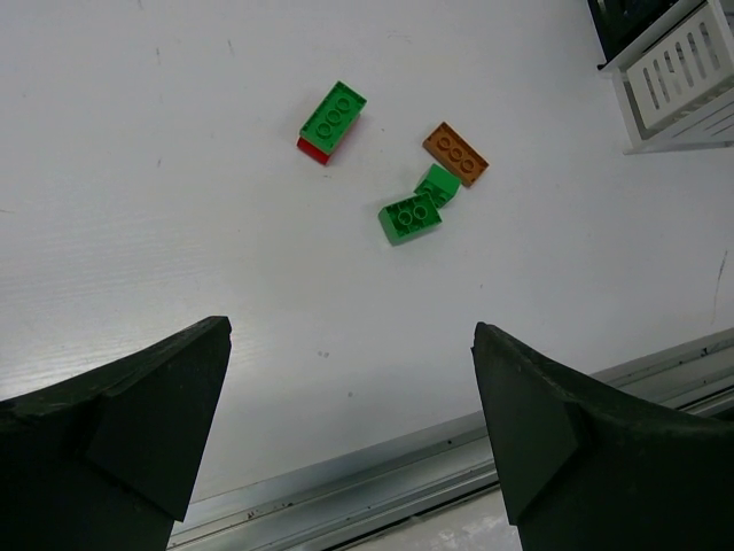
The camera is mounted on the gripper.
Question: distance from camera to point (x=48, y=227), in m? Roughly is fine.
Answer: roughly 0.34 meters

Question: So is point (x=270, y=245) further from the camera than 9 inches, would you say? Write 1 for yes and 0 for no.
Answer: 1

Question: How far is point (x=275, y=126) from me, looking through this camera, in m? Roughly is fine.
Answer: roughly 0.41 meters

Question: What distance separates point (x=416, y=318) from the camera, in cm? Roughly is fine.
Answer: roughly 40 centimeters

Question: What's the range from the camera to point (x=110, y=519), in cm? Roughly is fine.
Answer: roughly 8 centimeters

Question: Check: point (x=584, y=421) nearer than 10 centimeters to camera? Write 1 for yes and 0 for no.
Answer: 1

